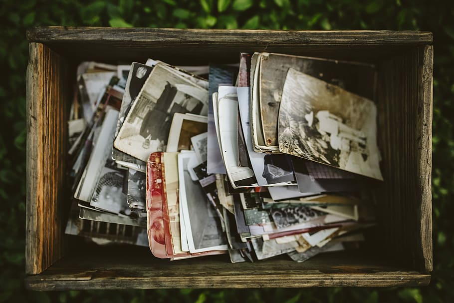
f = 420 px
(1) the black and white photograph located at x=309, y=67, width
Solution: ~122 mm
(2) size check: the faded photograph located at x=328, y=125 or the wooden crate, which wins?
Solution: the wooden crate
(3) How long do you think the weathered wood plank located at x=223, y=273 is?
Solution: ~391 mm
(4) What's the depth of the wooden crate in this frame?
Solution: ~423 mm
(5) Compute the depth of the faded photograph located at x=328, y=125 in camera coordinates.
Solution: ~441 mm
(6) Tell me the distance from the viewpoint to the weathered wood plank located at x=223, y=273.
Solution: ~408 mm
